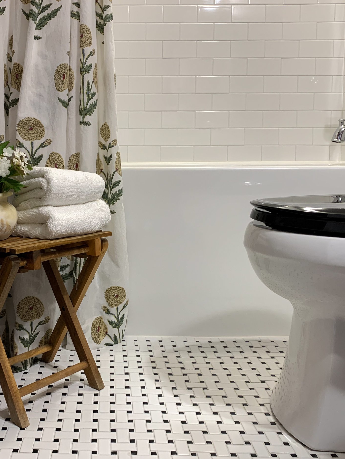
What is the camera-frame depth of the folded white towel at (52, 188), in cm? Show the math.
Opposite edges: (16, 195), (105, 186)
Real size across the line of sight ≈ 22.3 cm
Size in the image = √((105 - 16)² + (195 - 186)²) = 89 px
Focal length ≈ 470 px
Distance from the camera = focal length × real size / size in the image = 470 × 22.3 / 89 = 117.8 cm
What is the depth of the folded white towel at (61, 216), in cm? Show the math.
Opposite edges: (15, 226), (111, 214)
Real size across the line of sight ≈ 24.1 cm
Size in the image = √((111 - 15)² + (226 - 214)²) = 97 px
Distance from the camera = focal length × real size / size in the image = 470 × 24.1 / 97 = 116.8 cm
